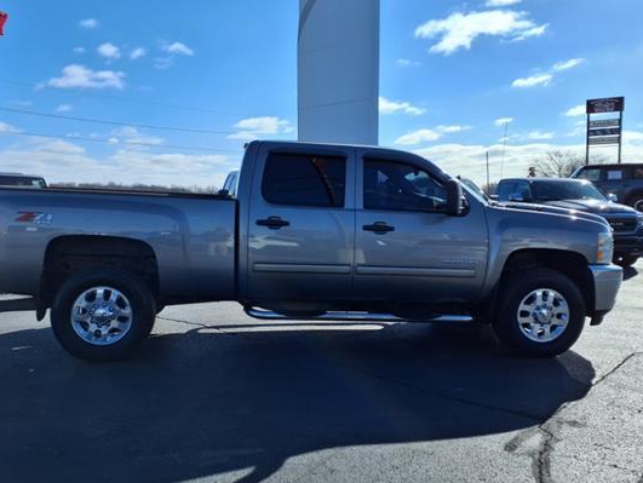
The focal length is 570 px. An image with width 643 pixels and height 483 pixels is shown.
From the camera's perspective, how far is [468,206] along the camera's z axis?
5499mm

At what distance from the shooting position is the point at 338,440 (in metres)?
3.67

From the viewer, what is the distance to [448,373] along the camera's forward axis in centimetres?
509

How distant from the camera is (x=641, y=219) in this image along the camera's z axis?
11.4 meters

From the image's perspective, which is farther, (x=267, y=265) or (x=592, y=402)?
(x=267, y=265)

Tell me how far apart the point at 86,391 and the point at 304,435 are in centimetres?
188

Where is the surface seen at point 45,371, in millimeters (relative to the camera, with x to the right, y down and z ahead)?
(-2419, 1135, 4941)

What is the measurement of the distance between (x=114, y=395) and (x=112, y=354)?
0.79 metres

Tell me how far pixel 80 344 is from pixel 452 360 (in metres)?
3.43

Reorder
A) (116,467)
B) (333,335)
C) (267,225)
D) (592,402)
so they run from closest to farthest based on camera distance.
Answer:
(116,467) < (592,402) < (267,225) < (333,335)

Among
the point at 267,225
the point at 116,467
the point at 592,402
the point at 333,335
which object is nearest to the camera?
the point at 116,467

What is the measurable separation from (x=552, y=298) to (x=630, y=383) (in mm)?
985

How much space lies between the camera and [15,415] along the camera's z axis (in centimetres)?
396

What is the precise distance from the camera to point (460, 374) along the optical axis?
5065 mm

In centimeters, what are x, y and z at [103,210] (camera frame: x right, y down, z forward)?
(-196, -28, 506)

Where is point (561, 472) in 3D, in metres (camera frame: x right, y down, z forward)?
(1.34, 1.29, 3.29)

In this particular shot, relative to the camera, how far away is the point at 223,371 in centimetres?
504

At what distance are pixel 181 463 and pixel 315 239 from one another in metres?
2.46

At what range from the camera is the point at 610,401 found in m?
4.42

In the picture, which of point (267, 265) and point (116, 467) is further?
point (267, 265)

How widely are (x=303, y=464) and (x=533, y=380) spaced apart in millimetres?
2461

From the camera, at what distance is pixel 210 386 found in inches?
183
